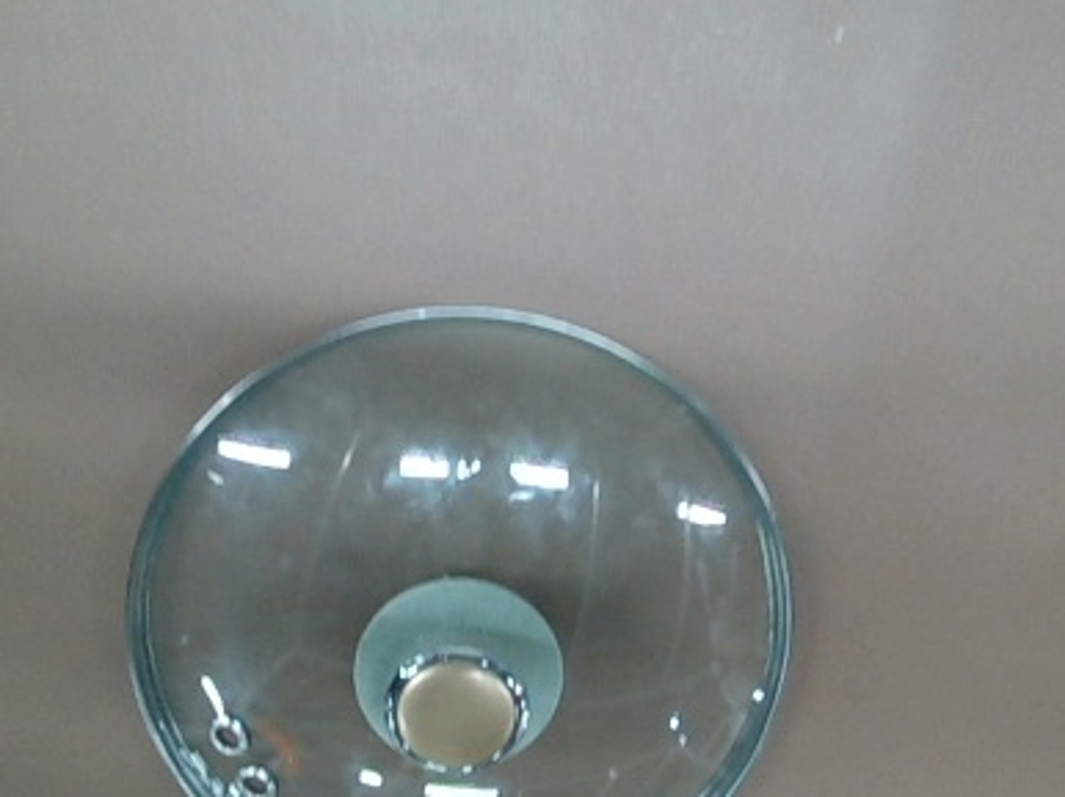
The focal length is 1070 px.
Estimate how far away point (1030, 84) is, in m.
0.352
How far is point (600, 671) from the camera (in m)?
0.398
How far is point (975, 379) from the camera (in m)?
0.377
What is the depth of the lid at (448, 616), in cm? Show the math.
Actual size ≈ 24.1 cm
Edge pixels: (125, 616), (793, 616)
Size in the image = 793 - 125 = 668 px
Distance = focal length · actual size / size in the image = 1070 · 24.1 / 668 = 38.6 cm
